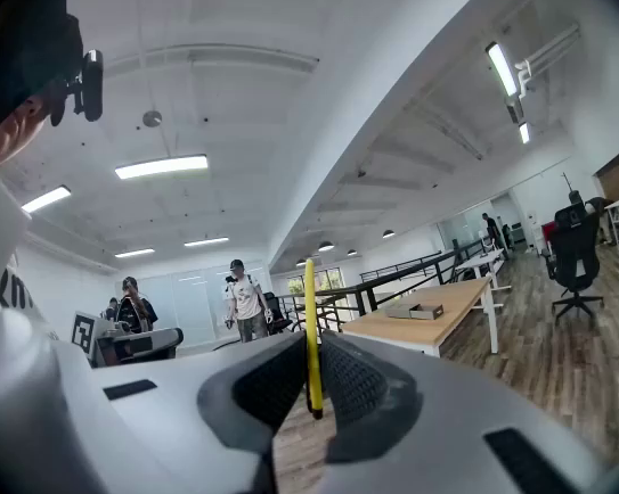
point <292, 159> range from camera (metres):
2.59
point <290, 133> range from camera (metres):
2.51
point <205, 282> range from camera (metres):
5.05
